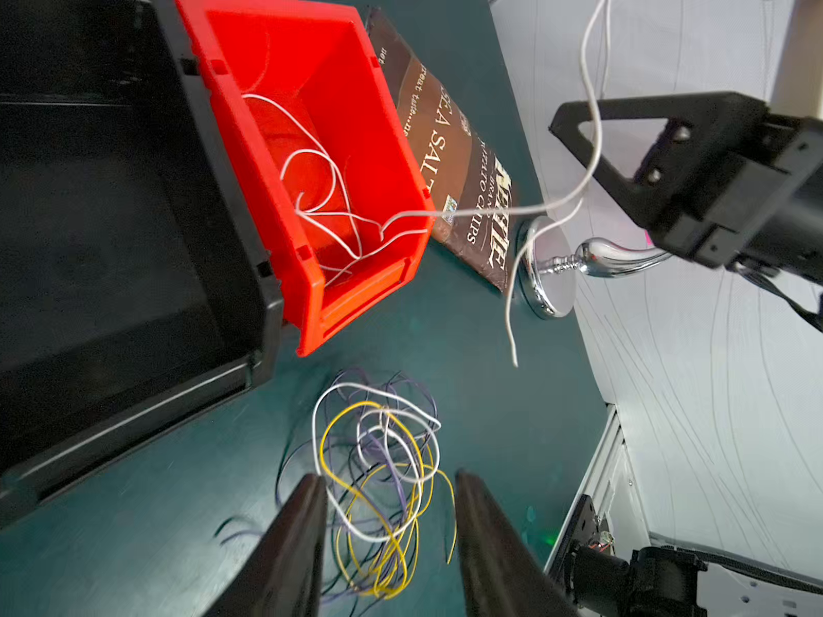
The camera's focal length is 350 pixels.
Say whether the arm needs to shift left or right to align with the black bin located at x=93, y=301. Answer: left
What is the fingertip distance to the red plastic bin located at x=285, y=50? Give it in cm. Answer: 24.1
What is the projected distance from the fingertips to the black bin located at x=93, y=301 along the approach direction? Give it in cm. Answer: 9.6
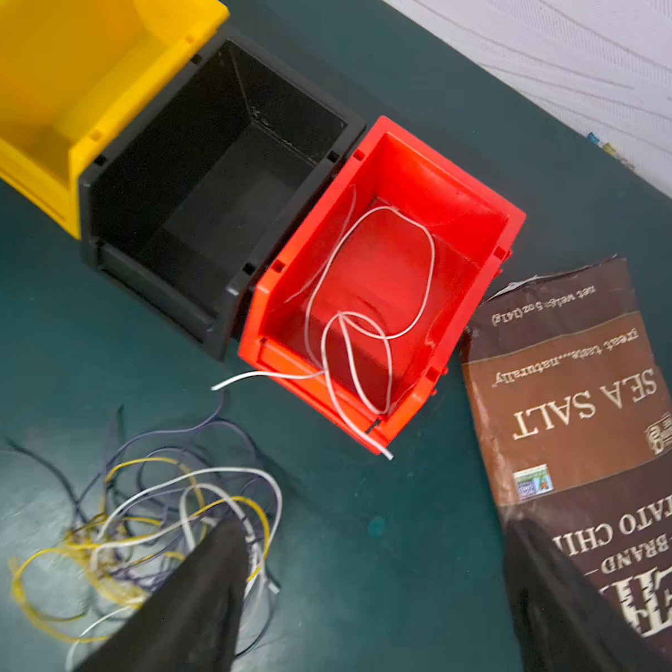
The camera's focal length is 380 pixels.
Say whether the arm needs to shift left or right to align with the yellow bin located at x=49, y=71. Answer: left
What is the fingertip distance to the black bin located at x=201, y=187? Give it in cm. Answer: 30.9
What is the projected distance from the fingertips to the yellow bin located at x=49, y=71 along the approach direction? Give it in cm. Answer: 27.1
